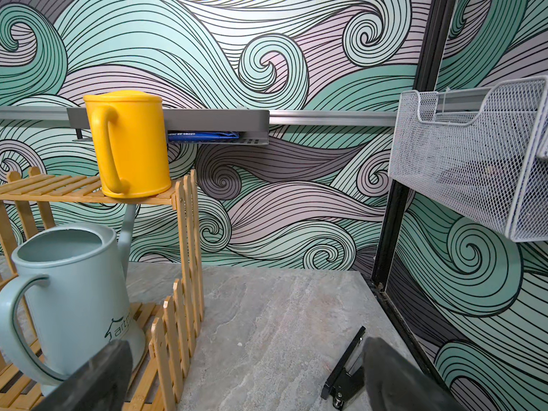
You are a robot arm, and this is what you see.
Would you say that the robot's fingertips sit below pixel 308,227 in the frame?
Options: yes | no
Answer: yes
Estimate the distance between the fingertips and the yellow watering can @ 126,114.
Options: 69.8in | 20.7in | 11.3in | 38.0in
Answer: 11.3in
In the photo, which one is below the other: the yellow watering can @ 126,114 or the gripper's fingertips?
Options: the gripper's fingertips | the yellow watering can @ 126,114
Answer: the gripper's fingertips
